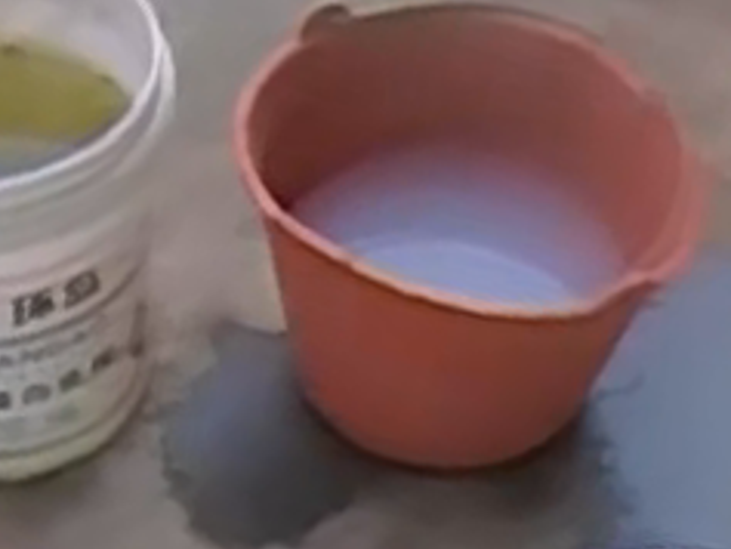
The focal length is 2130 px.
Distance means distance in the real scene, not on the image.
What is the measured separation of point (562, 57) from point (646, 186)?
11.4 centimetres

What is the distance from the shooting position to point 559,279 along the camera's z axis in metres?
1.656

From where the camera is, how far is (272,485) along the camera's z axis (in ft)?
5.587

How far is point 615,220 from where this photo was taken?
5.376ft

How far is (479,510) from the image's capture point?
171.6 centimetres

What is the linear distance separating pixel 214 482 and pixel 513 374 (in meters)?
0.272

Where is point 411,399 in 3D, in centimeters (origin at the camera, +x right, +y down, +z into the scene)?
(3.4, 9.3, 159.9)

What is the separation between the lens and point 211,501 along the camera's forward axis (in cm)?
168.9

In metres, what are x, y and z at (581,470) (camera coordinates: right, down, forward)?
(0.172, 0.158, 1.749)

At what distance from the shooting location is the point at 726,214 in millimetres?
1907

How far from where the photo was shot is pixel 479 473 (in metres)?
1.765

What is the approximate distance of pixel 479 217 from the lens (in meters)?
1.662

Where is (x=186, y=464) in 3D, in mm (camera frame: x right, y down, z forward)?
(-143, 153, 1714)

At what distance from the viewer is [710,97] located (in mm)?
1991
